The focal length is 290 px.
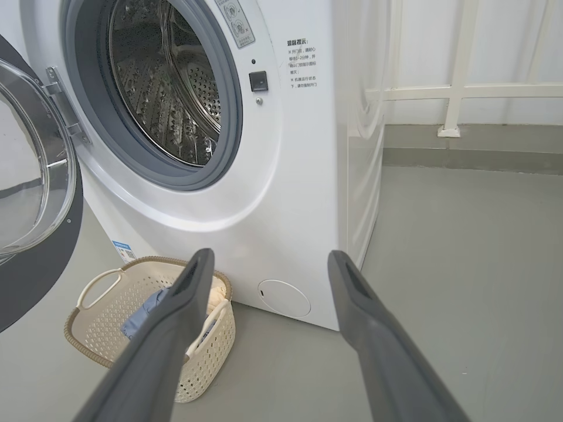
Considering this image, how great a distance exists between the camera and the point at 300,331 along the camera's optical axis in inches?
22.17

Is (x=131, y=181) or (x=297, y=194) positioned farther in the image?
(x=131, y=181)

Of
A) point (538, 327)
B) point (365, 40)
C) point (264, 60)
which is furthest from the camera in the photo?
point (538, 327)

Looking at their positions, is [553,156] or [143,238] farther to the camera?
[553,156]

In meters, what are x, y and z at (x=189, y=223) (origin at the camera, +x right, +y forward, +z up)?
(-0.174, 0.533, -0.024)

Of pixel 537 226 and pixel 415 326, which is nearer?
pixel 415 326

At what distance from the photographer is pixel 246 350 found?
545 mm

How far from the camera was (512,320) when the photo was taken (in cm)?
52.8

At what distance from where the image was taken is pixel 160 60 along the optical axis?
63.2 centimetres

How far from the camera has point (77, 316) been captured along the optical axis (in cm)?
49.6

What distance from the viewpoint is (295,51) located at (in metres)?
0.28

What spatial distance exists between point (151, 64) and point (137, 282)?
48.0 cm

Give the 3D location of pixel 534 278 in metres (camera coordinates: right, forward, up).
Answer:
(0.502, 0.594, -0.135)

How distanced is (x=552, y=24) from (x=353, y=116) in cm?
89.1

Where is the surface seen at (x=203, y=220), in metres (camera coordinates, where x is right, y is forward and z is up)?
(-0.141, 0.516, -0.016)

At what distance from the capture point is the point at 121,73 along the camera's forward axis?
0.52 metres

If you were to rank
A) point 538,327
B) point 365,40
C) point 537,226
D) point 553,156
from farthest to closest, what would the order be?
point 553,156 → point 537,226 → point 538,327 → point 365,40

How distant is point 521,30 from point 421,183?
0.51 m

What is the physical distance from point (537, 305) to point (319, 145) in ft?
1.76

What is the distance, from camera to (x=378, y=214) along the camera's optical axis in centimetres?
83.1

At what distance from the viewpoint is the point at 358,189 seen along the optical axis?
18.52 inches

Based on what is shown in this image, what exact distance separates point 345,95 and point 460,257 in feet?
1.73

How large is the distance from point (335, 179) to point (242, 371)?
386mm
